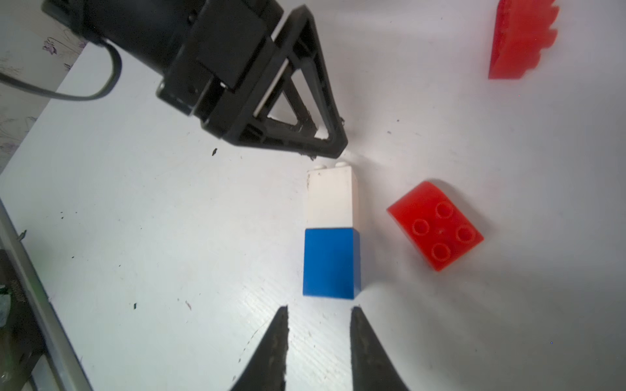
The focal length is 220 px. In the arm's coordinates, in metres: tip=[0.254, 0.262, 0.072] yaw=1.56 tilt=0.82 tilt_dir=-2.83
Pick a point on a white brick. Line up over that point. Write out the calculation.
White brick: at (330, 197)
Spot straight below the gripper: (345, 300)
Gap right in the picture ≈ -0.002 m
Gap up in the picture ≈ 0.062 m
Picture right, in the arm's axes = (cos(yaw), sin(yaw)) = (cos(1.56), sin(1.56)) = (0.011, 1.000)
Picture up, in the arm's axes = (-sin(yaw), cos(yaw)) = (-1.000, 0.011)
Move = gap right × picture right + gap up × picture up = -0.002 × (0.011, 1.000) + 0.062 × (-1.000, 0.011) = (-0.062, -0.001) m
New position = tip + move = (0.254, 0.262) + (-0.062, -0.001) = (0.192, 0.261) m
Distance to move = √((-0.062)² + (-0.001)²) = 0.062 m
Lined up already (within 0.02 m)? 0.062 ≥ 0.02, so no
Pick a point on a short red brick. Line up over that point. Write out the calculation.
Short red brick: at (437, 226)
Spot straight below the gripper: (345, 300)
Gap right in the picture ≈ 0.061 m
Gap up in the picture ≈ 0.043 m
Picture right, in the arm's axes = (cos(yaw), sin(yaw)) = (cos(1.56), sin(1.56)) = (0.011, 1.000)
Picture up, in the arm's axes = (-sin(yaw), cos(yaw)) = (-1.000, 0.011)
Move = gap right × picture right + gap up × picture up = 0.061 × (0.011, 1.000) + 0.043 × (-1.000, 0.011) = (-0.042, 0.061) m
New position = tip + move = (0.254, 0.262) + (-0.042, 0.061) = (0.212, 0.323) m
Distance to move = √((-0.042)² + 0.061²) = 0.074 m
Lined up already (within 0.02 m)? 0.074 ≥ 0.02, so no
